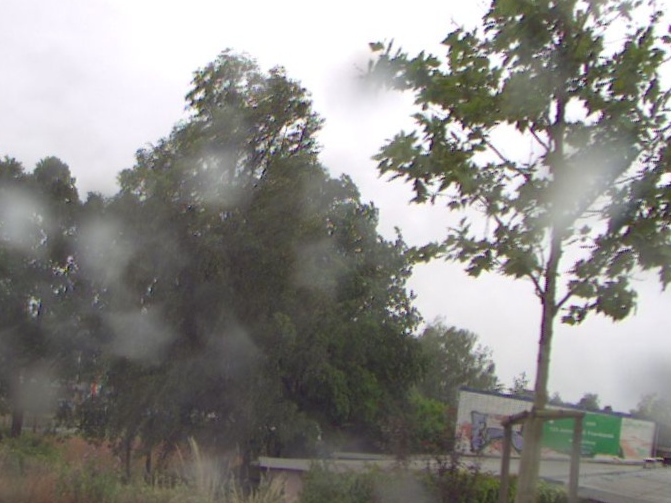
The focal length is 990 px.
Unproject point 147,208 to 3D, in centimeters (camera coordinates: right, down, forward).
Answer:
(-690, -156, 3615)

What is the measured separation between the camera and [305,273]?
142 feet

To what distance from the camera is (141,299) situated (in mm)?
36095

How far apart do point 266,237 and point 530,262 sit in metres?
32.3

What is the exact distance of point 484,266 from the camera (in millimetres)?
9726

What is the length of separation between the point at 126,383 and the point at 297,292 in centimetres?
821

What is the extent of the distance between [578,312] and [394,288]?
1899 inches

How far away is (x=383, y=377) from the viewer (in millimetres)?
59761

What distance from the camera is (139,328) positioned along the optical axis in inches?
1577

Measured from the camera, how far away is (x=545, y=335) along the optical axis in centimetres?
938

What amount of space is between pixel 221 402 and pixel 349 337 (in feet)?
37.2

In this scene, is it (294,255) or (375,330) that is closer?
(294,255)

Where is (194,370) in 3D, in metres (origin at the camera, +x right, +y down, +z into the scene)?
(-5.58, 4.45, 38.75)

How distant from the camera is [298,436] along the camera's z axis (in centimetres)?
4834

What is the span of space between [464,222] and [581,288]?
1.29 m

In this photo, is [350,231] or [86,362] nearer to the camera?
[86,362]

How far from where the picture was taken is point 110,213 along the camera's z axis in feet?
123

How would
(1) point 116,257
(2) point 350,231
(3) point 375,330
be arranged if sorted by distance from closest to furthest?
1. (1) point 116,257
2. (3) point 375,330
3. (2) point 350,231

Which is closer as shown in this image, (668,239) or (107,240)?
(668,239)

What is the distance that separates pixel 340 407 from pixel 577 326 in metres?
40.1

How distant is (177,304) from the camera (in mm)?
36258

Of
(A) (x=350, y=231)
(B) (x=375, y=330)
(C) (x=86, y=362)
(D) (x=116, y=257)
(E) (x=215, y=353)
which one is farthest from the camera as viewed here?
(A) (x=350, y=231)

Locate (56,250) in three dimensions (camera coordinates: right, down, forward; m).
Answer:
(-12.36, -0.18, 43.04)
